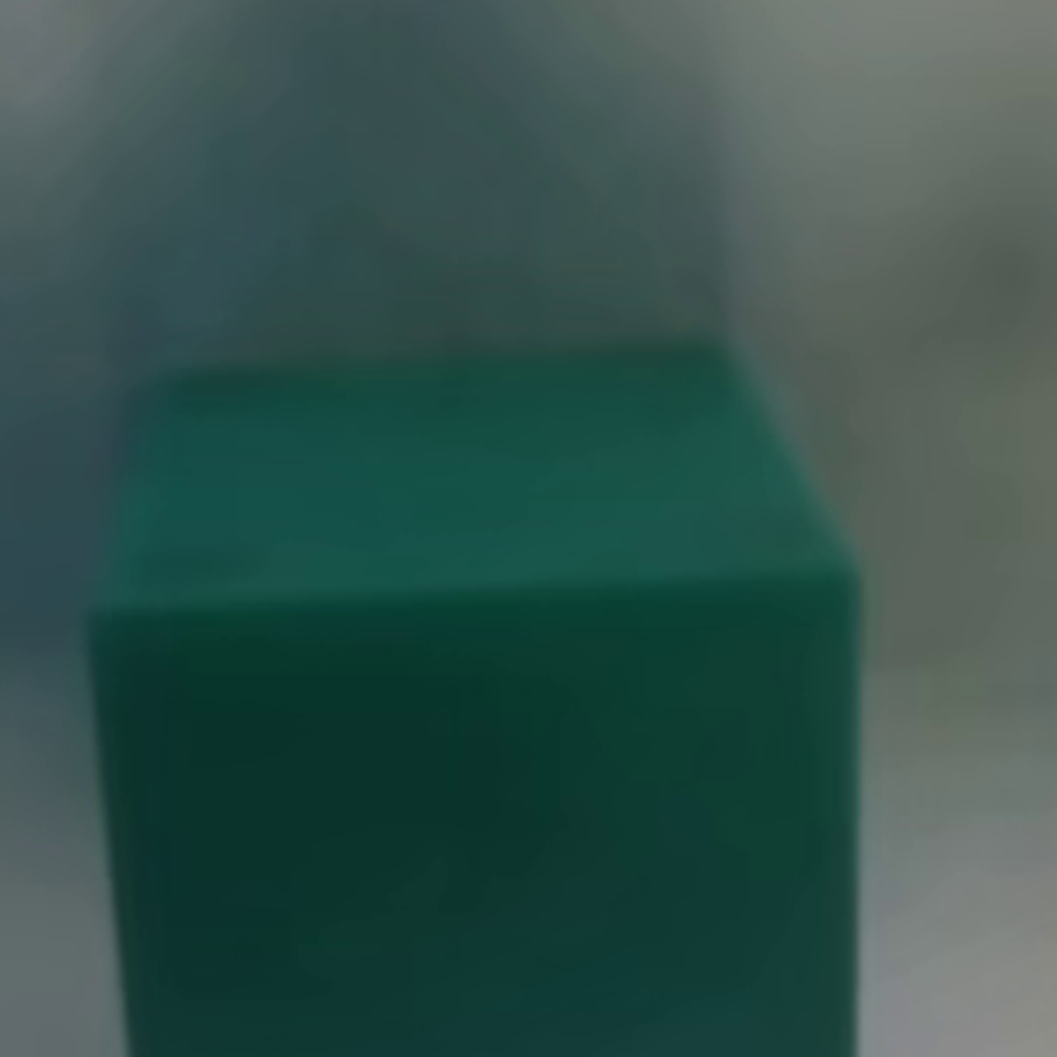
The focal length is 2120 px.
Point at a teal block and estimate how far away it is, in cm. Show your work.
Location: (477, 638)
Endpoints: (106, 780), (855, 780)
Size in pixels = 855 - 106 = 749 px
Physical size ≈ 4.0 cm
Distance = focal length × physical size / size in pixels = 2120 × 4.0 / 749 = 11.3 cm
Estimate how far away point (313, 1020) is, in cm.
11.7
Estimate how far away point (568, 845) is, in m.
0.114
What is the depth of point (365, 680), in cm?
11.2
